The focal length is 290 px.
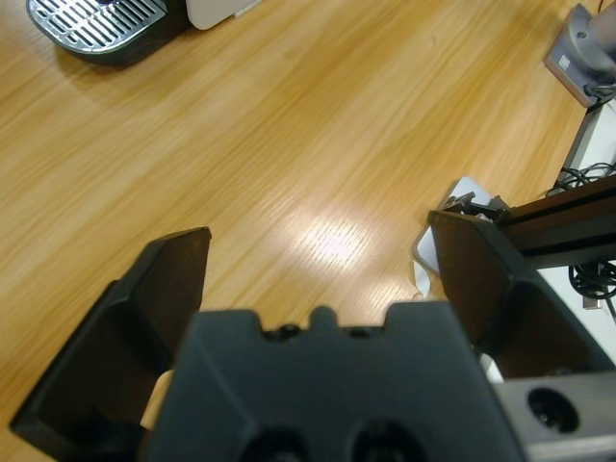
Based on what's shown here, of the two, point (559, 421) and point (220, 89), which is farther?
point (220, 89)

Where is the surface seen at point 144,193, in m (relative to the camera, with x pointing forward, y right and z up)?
(0.217, -0.129, 0.042)

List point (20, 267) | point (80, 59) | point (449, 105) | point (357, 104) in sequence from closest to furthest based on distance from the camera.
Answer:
point (20, 267) → point (80, 59) → point (357, 104) → point (449, 105)

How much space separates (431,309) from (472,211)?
24.7cm

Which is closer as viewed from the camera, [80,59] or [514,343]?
[514,343]

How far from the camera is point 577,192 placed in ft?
0.64

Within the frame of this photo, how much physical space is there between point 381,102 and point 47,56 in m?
0.29

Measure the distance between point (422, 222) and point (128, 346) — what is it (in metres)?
0.27

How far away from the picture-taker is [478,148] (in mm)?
322

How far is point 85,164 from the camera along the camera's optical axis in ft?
0.69

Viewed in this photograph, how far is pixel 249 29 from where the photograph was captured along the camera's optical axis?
266 mm

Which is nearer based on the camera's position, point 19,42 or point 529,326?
point 529,326

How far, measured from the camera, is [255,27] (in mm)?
268

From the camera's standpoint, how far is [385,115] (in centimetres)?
29.4

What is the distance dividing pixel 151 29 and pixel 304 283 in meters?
0.23

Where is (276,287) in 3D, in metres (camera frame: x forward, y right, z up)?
(0.233, -0.031, -0.031)

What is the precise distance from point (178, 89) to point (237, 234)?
0.13 m

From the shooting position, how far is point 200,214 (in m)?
0.23

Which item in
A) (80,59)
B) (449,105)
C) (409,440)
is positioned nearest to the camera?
(409,440)

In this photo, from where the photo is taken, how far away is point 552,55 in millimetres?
381

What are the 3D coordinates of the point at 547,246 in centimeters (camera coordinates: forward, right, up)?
(21.4, 17.6, 0.2)

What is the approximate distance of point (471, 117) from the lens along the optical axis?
1.074ft

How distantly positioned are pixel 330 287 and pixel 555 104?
0.41 m
